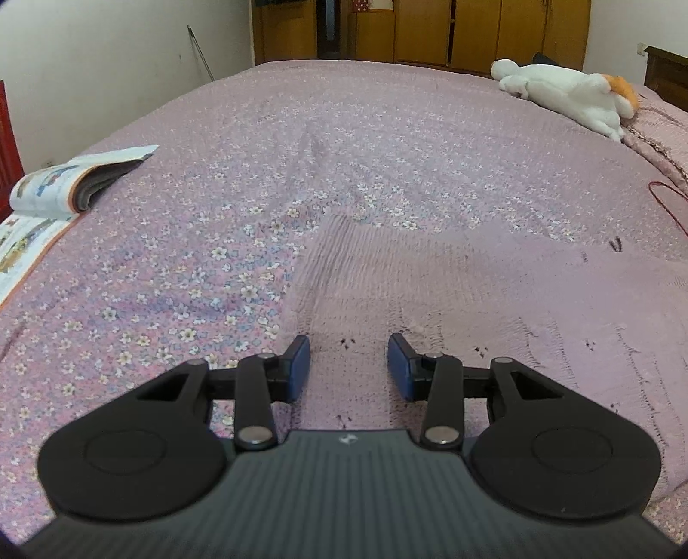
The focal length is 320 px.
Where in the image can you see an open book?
(65, 188)

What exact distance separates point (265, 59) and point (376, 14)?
1300 mm

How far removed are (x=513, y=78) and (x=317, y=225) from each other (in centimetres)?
113.5

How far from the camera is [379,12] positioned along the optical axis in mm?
2038

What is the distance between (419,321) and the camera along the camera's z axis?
0.580ft

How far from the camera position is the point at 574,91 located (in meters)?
0.69

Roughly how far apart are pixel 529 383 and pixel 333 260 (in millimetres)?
155

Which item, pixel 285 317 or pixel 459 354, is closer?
pixel 459 354

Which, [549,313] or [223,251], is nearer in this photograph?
[549,313]

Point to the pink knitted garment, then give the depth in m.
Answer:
(452, 292), 0.201 m

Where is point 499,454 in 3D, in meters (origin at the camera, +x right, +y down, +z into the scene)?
(0.030, 0.037, 0.050)

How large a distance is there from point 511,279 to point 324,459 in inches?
8.25

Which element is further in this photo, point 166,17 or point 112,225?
point 166,17

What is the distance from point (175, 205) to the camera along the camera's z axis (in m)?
0.29

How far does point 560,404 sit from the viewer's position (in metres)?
0.06

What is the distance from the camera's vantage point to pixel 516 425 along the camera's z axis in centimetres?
5.7

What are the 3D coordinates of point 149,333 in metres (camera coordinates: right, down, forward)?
(-0.133, 0.046, 0.181)

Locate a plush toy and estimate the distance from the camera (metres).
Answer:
(568, 92), 0.705 metres

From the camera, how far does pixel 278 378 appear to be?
0.10 metres

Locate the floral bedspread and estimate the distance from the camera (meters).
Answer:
[172, 257], 0.232 meters

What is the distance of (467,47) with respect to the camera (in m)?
2.00
